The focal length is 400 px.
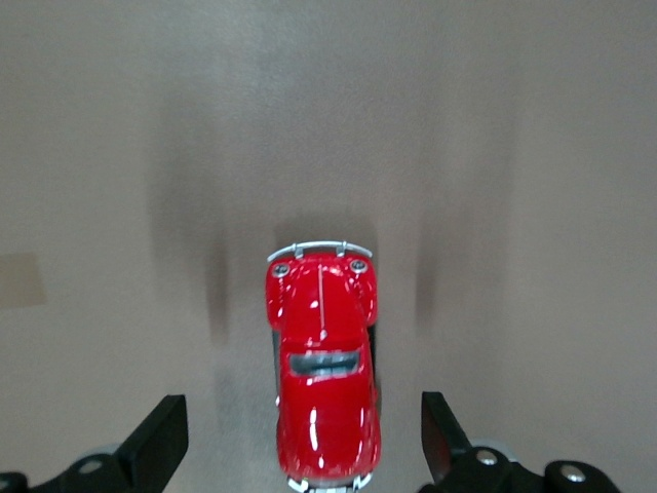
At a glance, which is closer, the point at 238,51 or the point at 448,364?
the point at 238,51

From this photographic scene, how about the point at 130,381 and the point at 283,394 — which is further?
the point at 130,381

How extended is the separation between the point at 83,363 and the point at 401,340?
0.467 ft

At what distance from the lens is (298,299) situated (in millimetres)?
149

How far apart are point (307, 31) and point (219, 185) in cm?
7.1

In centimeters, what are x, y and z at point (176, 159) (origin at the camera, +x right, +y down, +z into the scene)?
(-6.4, -3.7, 16.2)

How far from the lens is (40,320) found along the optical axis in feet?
0.562

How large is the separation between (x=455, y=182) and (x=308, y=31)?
8.5cm

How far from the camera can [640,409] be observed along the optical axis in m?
0.192

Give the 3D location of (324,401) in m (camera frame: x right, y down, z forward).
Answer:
(-0.002, 0.055, 0.147)

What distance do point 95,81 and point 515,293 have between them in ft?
0.648

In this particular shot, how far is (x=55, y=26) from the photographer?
152mm

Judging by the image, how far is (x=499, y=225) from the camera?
17.3 cm

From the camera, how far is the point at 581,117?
0.547 feet

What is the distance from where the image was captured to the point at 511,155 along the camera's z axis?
16.8cm

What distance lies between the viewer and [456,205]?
0.171 metres
